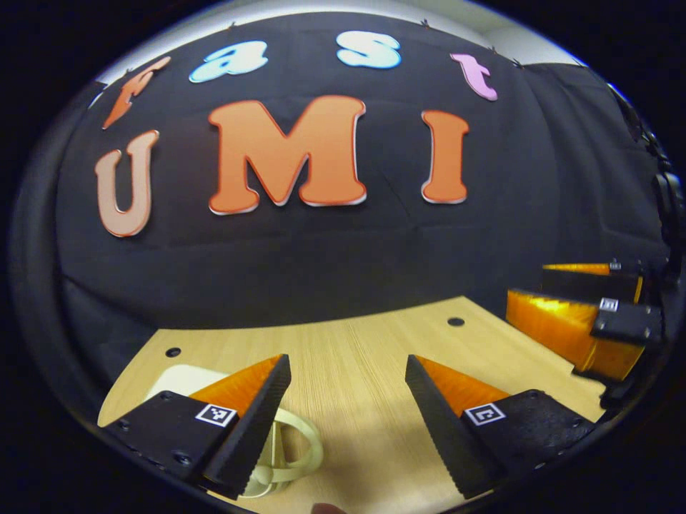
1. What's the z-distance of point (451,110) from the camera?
49.5 cm or so.
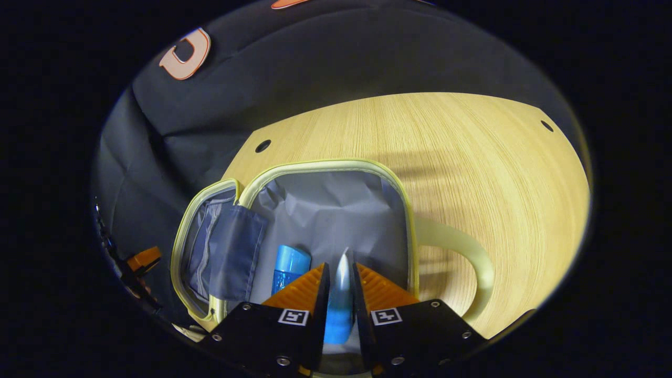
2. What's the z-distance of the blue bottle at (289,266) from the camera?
16.3 cm or so.
